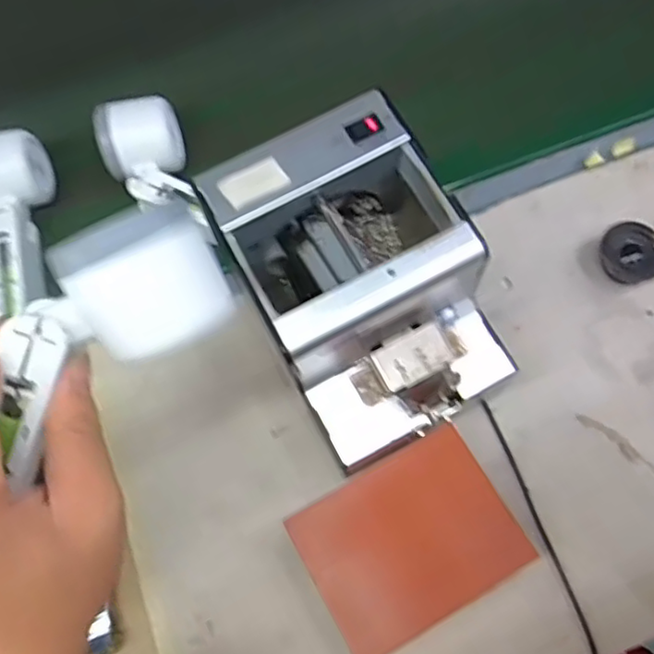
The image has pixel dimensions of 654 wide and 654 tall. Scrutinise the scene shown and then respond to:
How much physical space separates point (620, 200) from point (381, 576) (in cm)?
35.1

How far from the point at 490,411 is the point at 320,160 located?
221mm

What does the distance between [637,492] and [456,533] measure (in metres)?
0.139

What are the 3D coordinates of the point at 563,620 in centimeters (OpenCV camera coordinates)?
(15.6, 19.3, 40.6)

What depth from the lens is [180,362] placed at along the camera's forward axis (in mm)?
468

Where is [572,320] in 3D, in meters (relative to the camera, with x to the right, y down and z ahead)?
(0.188, -0.004, 0.482)

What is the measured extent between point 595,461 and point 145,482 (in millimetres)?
318

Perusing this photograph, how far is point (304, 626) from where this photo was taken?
0.423 meters

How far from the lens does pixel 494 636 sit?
0.411 m

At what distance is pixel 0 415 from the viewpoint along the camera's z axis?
0.872 feet

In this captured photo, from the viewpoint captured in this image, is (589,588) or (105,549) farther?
(589,588)

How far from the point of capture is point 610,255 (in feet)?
1.596

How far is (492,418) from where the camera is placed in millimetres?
462

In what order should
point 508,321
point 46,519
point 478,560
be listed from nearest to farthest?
point 46,519, point 478,560, point 508,321

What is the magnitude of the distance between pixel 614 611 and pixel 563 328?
201 mm

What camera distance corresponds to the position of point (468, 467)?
40.9 cm

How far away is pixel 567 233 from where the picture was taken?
0.510m

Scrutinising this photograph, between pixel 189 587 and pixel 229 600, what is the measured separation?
0.029 meters

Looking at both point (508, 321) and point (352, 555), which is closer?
point (352, 555)

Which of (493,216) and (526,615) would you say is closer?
(526,615)

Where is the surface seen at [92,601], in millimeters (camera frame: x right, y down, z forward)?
(-92, 108, 250)

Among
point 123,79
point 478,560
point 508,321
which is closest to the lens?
point 478,560

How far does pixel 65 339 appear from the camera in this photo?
253 mm
